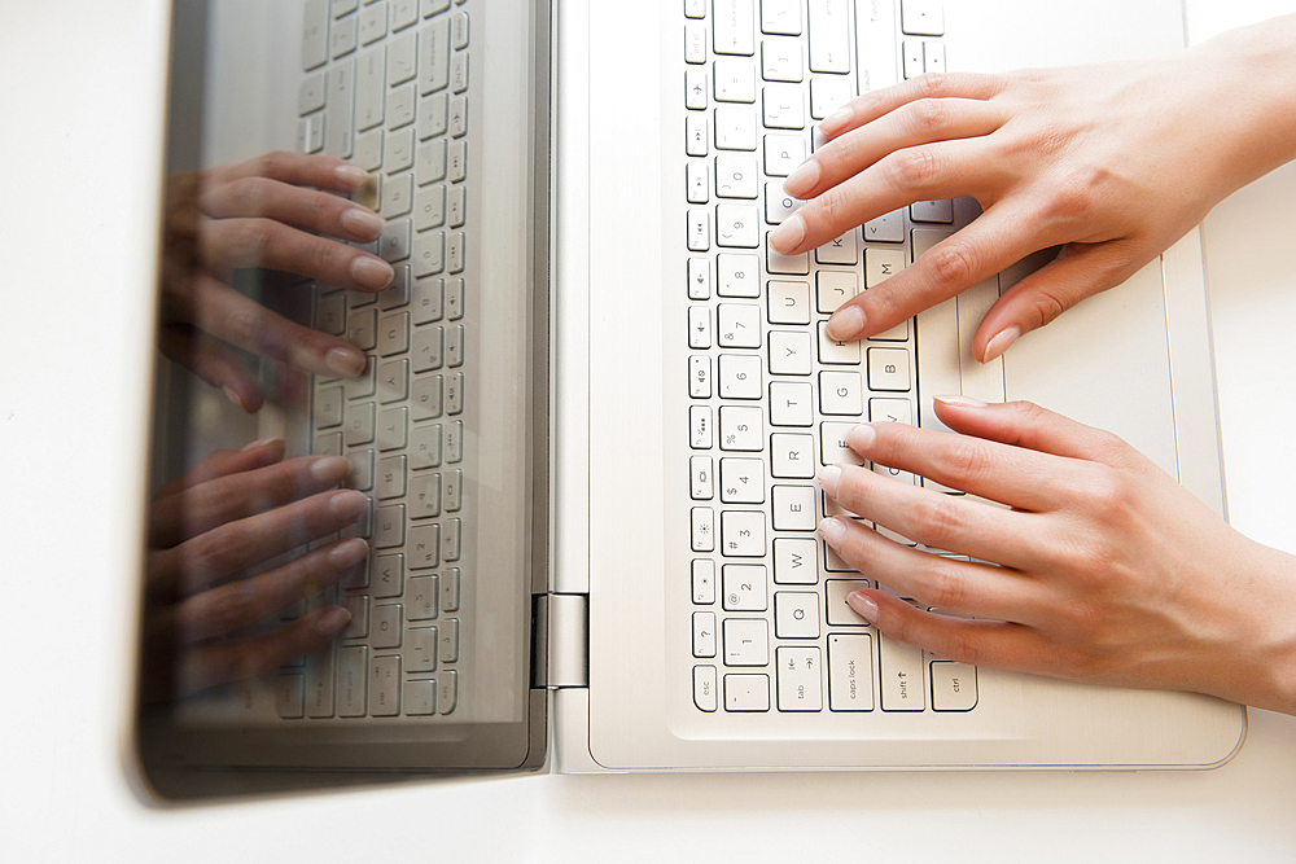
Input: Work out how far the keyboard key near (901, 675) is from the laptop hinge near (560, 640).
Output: Around 12.8 centimetres.
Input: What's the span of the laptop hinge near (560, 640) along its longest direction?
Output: Around 3.4 centimetres.
